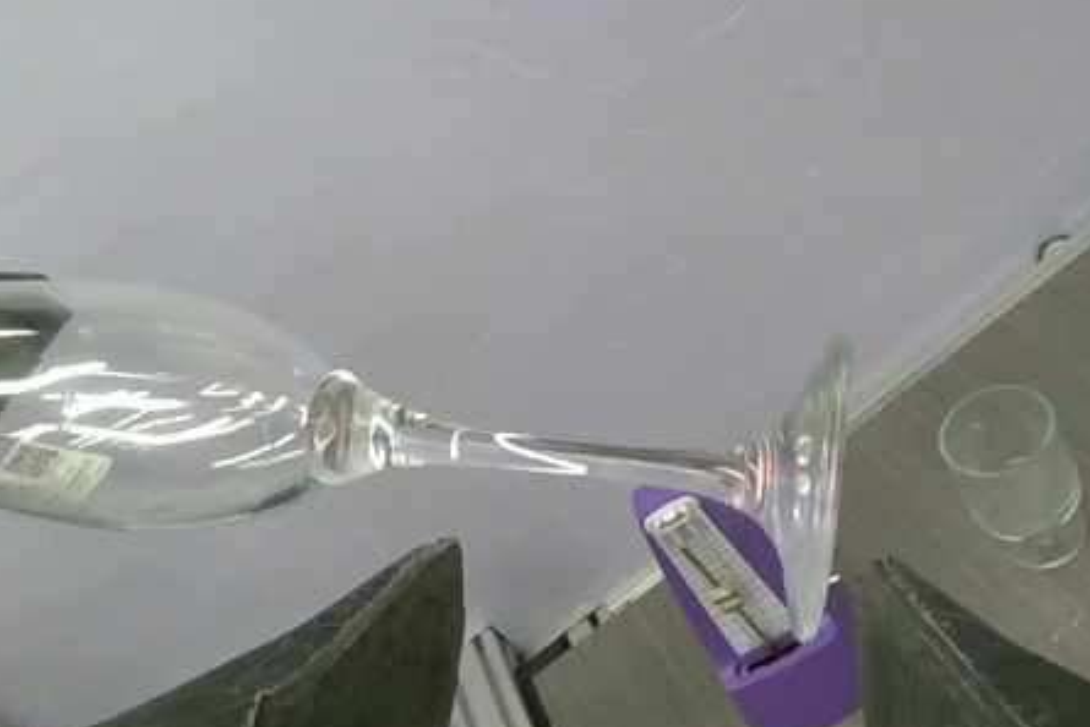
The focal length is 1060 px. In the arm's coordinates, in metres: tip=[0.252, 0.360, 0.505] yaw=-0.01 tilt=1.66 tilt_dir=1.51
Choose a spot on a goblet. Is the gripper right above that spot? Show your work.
Goblet: at (121, 407)
Spot straight below the gripper: below the image
Error right in the image ~ -0.120 m
Error up in the image ~ 0.075 m
Image right, in the arm's axes = (cos(yaw), sin(yaw)) = (cos(-0.01), sin(-0.01)) = (1.000, -0.010)
Image up, in the arm's axes = (-sin(yaw), cos(yaw)) = (0.010, 1.000)
Move = error right * image right + error up * image up = -0.120 * (1.000, -0.010) + 0.075 * (0.010, 1.000) = (-0.119, 0.076) m
Target = tip + move = (0.252, 0.360) + (-0.119, 0.076) = (0.133, 0.436) m
Length of the move = sqrt((-0.119)**2 + 0.076**2) = 0.141 m
Lined up (within 0.02 m)? 0.141 >= 0.02, so no
